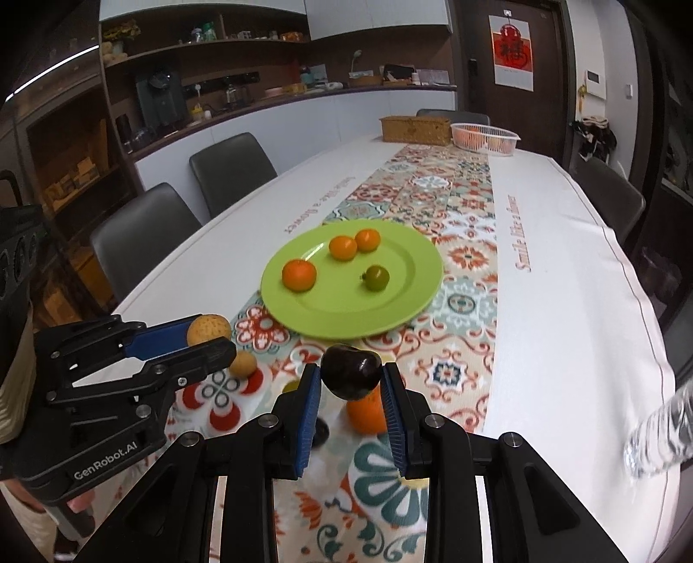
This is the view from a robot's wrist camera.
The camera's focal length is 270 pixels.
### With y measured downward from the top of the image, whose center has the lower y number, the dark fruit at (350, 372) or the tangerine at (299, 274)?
The tangerine

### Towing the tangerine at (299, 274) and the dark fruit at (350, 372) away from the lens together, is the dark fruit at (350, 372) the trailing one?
Yes

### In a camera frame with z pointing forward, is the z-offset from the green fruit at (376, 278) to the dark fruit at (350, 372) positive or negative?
Negative

